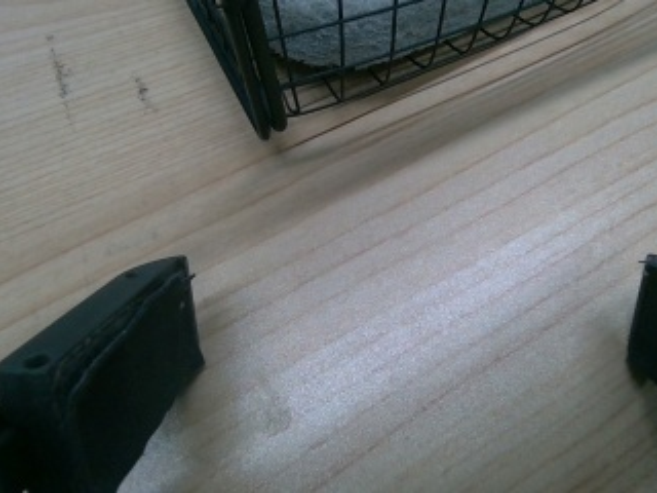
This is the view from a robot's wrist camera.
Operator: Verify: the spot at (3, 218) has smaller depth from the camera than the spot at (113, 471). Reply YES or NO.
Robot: NO.
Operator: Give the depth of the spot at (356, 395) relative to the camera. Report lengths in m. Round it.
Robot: I'd estimate 0.09 m.
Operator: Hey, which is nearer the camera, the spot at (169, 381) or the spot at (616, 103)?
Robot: The spot at (169, 381) is closest.
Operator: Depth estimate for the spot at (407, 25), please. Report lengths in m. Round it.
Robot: Somewhere near 0.12 m.
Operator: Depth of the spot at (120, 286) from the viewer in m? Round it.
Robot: 0.07 m from the camera.
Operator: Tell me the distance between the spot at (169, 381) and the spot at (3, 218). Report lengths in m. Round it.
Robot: Estimated: 0.08 m.
